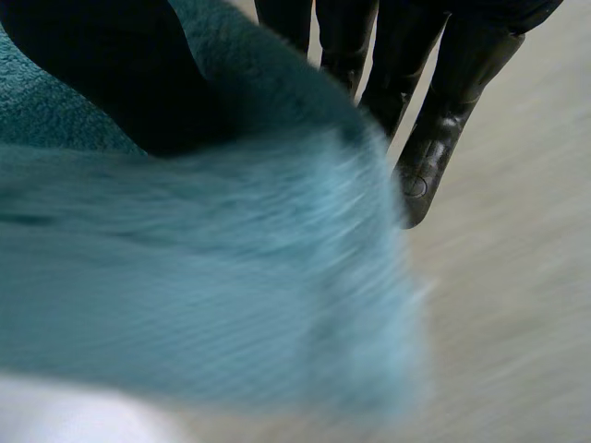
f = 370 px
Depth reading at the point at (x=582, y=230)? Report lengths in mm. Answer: 564 millimeters
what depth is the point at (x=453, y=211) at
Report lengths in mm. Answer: 554 millimeters
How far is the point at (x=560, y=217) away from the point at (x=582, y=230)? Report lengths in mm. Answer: 40 millimeters
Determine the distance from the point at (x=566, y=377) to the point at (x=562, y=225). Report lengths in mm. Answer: 242 millimeters
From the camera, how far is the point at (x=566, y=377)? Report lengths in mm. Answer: 574 millimeters
